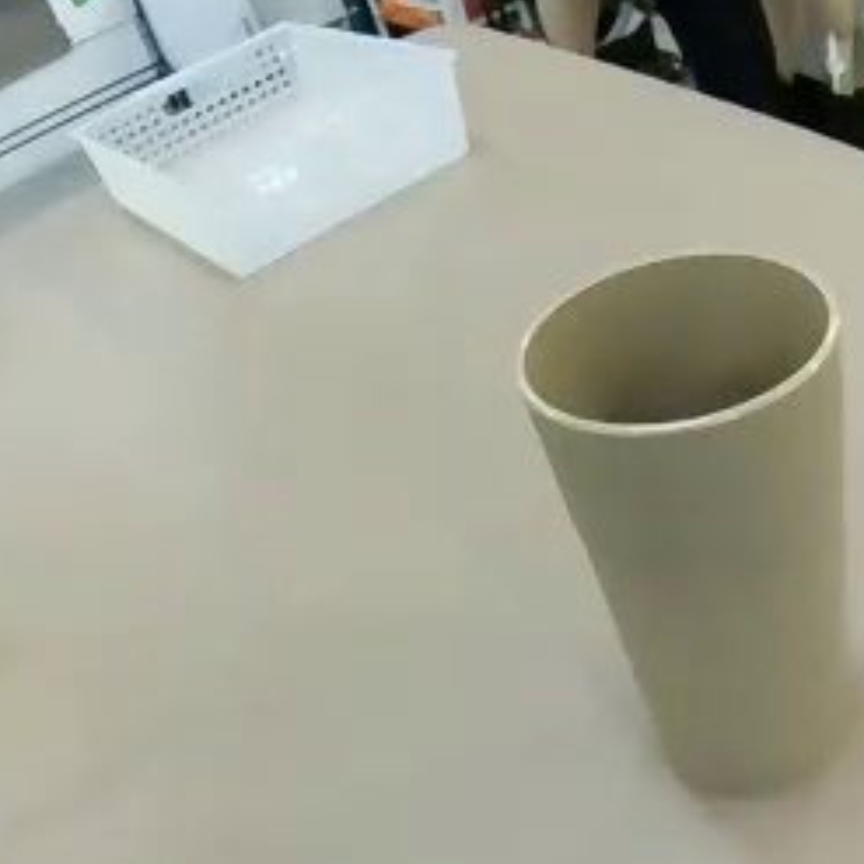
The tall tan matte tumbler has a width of 2.9in.
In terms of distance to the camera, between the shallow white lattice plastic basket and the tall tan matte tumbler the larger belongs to the shallow white lattice plastic basket.
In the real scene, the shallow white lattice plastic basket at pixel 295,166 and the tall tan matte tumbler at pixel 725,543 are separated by 22.0in, point to point.
